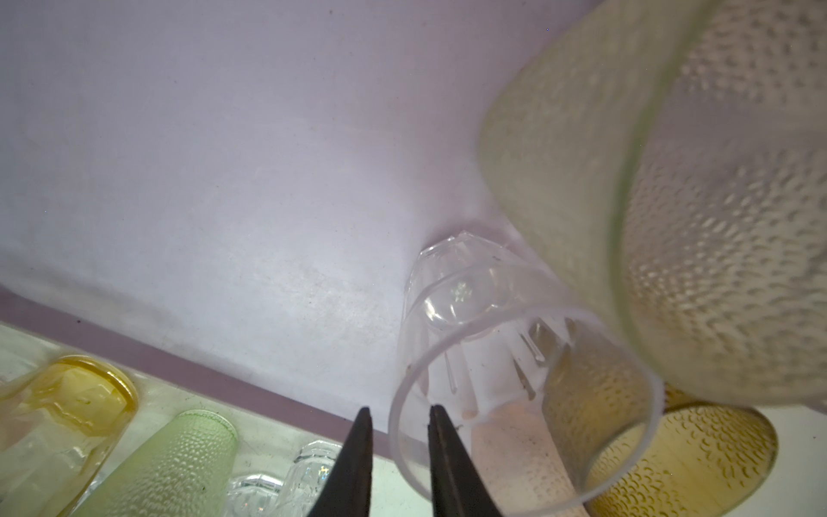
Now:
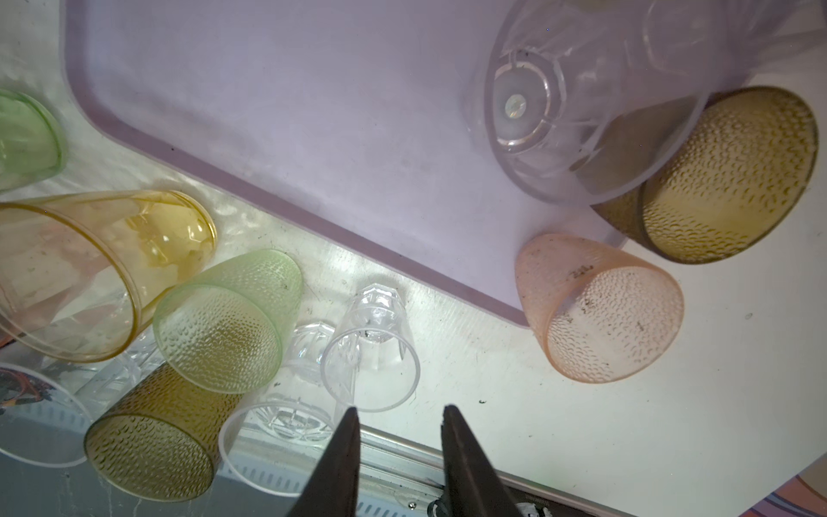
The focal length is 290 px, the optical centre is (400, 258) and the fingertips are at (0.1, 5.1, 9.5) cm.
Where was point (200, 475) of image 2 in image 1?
out of view
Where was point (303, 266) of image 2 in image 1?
[238, 424]
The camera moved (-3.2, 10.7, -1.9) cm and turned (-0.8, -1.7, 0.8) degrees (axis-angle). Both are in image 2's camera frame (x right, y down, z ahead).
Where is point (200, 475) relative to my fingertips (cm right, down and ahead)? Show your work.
In image 1: out of view, so can't triangulate
Depth ≈ 18.6 cm
Right of the camera ≈ -12.8 cm
Down from the camera ≈ 13.1 cm
From the fingertips = (right, down, depth) - fingertips = (-12.8, 13.1, 18.6) - (0.1, 5.1, 9.5) = (-12.9, 8.0, 9.1) cm
Between the fingers? no
